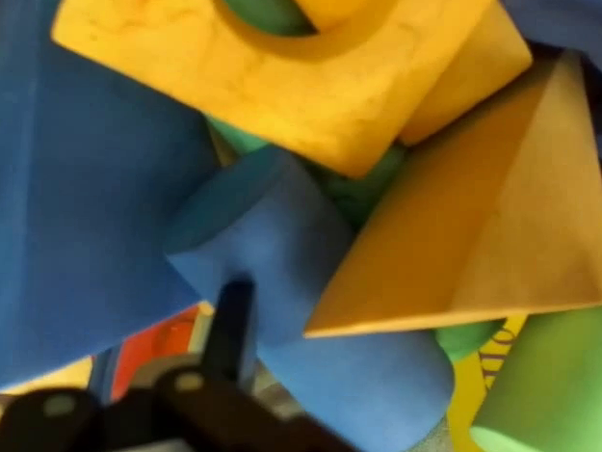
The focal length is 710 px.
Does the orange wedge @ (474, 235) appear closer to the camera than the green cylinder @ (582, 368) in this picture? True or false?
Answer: true
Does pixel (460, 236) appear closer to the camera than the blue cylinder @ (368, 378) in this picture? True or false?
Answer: true
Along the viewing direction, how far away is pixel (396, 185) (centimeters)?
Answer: 17.4
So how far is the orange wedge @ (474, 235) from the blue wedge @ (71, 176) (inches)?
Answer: 3.5
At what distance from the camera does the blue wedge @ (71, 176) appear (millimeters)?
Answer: 162
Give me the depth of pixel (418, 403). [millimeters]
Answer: 172
